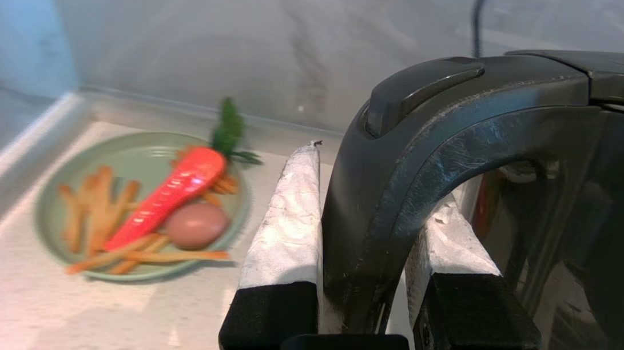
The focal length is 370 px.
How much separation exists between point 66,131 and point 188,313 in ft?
0.90

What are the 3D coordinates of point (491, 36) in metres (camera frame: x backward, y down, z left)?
(-0.396, -0.152, -0.196)

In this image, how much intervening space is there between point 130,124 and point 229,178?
0.546 feet

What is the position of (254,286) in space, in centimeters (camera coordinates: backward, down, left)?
(-7.9, 2.4, 1.2)

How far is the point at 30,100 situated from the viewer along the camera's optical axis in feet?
1.32

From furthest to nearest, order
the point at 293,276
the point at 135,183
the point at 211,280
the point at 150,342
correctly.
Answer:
the point at 135,183
the point at 211,280
the point at 150,342
the point at 293,276

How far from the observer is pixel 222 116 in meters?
0.43

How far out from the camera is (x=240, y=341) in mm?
68

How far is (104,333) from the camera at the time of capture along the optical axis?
0.31 meters

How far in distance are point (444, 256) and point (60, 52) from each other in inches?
19.53

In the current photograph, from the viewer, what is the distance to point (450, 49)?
0.41 metres

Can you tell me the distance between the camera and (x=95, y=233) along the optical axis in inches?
14.12

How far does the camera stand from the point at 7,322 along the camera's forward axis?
308 millimetres

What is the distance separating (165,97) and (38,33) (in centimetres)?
13.8

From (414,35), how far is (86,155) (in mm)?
389

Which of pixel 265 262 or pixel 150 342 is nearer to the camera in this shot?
pixel 265 262

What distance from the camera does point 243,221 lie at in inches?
16.64

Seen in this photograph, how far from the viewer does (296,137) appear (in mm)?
489

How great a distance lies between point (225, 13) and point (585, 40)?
39.4 cm

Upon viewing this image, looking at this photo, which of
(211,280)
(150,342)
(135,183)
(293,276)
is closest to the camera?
(293,276)

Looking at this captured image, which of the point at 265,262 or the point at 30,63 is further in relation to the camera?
the point at 30,63

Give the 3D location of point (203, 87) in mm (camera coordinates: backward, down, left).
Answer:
(-451, -107, 130)
